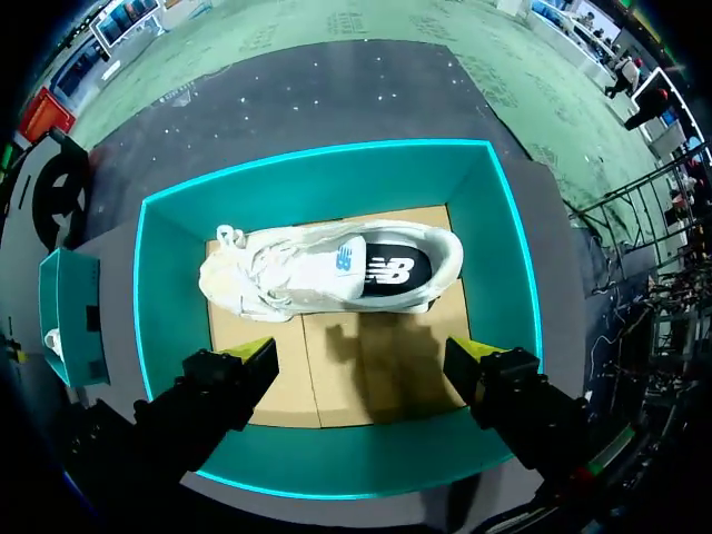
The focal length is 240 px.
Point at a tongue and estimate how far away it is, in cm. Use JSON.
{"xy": [335, 273], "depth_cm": 19.4}
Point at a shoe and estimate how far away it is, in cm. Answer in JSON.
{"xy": [273, 275], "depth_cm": 19.9}
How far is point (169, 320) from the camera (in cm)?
19.5
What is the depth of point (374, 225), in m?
0.21
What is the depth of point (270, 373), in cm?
10.2
